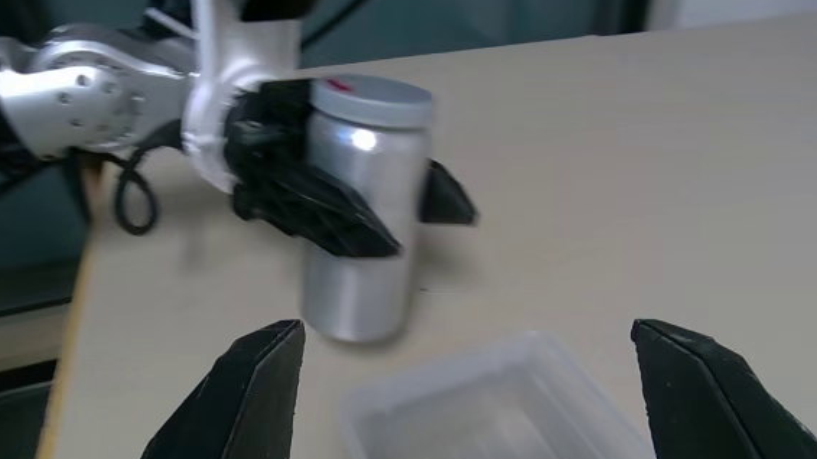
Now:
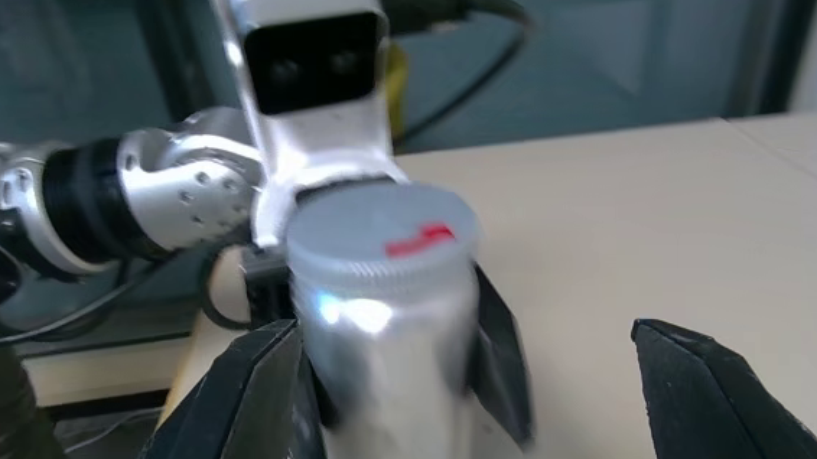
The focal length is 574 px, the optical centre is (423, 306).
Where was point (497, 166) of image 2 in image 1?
hidden
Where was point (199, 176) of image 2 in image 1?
[79, 79]
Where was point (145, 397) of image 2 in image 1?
[8, 376]
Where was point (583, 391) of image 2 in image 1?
[476, 289]
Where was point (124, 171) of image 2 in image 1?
out of view
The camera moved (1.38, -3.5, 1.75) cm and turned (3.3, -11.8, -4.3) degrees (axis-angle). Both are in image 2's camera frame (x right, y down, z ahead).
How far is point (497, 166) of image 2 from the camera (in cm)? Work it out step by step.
In image 1: hidden, so can't triangulate
Depth ≈ 66.1 cm
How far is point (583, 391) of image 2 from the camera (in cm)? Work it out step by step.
In image 1: (476, 289)
Lens distortion: small
Without the rotation = (476, 289) rotated by (-3.3, 11.8, 4.3) degrees = (599, 331)
Shift in y = 331 - 391 = -60 px
Pixels from centre = 331 - 306 = 25 px
Depth = (focal length * move down - pixels from centre * move ahead) / shift = (574 * (-3.5) - 25 * 1.75) / (-60) = (-2009 - 43.75) / (-60) = -2052.75 / (-60) = 34.2 cm
